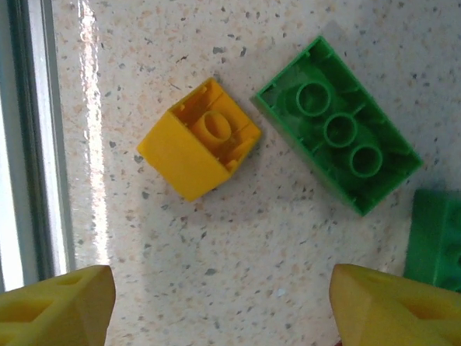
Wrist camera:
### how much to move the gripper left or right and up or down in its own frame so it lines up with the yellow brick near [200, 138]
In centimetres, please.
Left: 0.8 centimetres, then up: 3.2 centimetres

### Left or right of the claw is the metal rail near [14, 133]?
Left

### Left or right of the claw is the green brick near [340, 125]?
Right

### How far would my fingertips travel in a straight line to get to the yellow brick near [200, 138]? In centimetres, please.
5.0 centimetres

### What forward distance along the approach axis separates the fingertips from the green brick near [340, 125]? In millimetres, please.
46 millimetres

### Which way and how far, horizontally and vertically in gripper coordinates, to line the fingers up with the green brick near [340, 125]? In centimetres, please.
Right: 4.7 centimetres, then up: 3.4 centimetres

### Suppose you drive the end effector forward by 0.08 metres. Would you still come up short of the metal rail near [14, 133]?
No

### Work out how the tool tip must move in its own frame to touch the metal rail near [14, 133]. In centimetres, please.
Left: 9.1 centimetres, then up: 2.7 centimetres, then forward: 5.7 centimetres

